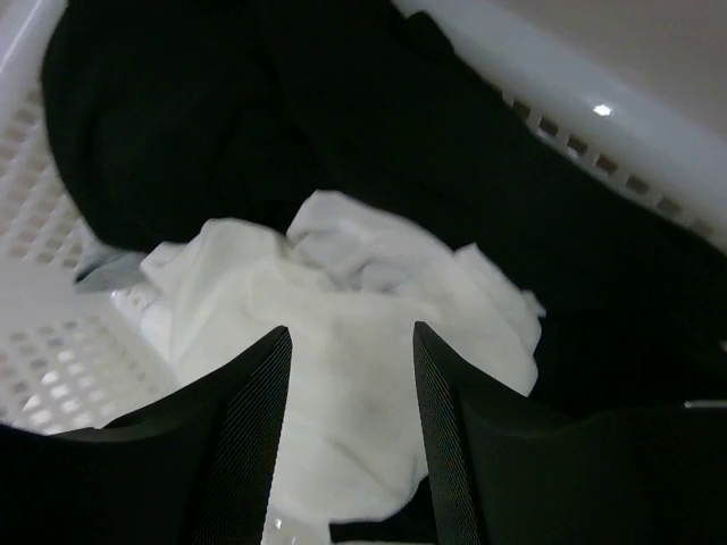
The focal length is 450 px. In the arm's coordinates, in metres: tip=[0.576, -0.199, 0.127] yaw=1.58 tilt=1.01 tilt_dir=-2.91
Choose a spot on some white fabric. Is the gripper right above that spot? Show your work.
White fabric: at (361, 273)
Going straight down, the gripper lands at: (383, 331)
Error right in the image ~ -0.005 m
Error up in the image ~ 0.024 m
Image right, in the arm's axes = (cos(yaw), sin(yaw)) = (cos(1.58), sin(1.58)) = (-0.009, 1.000)
Image up, in the arm's axes = (-sin(yaw), cos(yaw)) = (-1.000, -0.009)
Move = error right * image right + error up * image up = -0.005 * (-0.009, 1.000) + 0.024 * (-1.000, -0.009) = (-0.024, -0.005) m
Target = tip + move = (0.576, -0.199) + (-0.024, -0.005) = (0.552, -0.204) m
Distance to move = sqrt((-0.024)**2 + (-0.005)**2) = 0.025 m
Lined up (within 0.02 m)? 0.025 >= 0.02, so no
